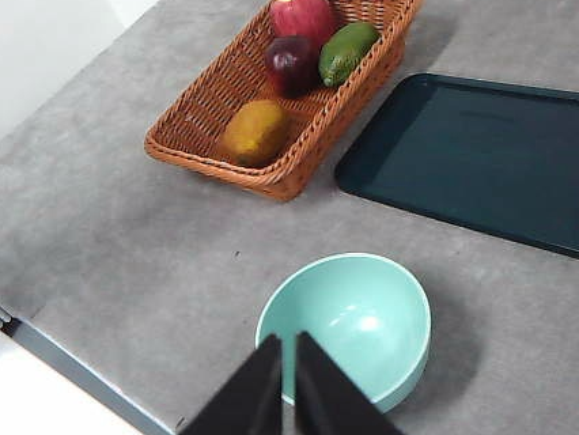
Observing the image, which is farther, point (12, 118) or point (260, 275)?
point (12, 118)

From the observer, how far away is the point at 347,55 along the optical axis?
0.611 metres

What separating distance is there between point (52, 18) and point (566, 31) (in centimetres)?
125.6

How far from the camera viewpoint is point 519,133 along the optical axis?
53.4 cm

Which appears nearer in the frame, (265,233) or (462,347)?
(462,347)

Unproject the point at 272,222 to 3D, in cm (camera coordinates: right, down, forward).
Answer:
(-1.6, 0.4, 57.4)

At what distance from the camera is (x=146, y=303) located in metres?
0.561

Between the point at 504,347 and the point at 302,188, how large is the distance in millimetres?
241

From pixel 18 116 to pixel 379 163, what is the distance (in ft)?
3.992

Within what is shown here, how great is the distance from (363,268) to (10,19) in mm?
1285

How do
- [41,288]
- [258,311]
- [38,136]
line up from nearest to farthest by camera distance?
[258,311] < [41,288] < [38,136]

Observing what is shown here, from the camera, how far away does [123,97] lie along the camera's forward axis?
82.3 centimetres

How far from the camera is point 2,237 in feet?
2.320

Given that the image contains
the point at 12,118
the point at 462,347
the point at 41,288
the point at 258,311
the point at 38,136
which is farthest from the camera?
the point at 12,118

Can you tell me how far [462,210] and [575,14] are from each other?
270 millimetres

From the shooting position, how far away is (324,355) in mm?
111

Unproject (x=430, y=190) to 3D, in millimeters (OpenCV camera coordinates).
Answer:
(121, -23, 527)

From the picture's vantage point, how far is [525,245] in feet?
1.527

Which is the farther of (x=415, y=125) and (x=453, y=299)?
(x=415, y=125)

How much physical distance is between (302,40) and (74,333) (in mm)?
367

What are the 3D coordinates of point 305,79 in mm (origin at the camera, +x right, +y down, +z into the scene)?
(16, -145, 641)

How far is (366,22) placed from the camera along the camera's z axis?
63.0 cm

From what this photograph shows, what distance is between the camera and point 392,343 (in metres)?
0.440
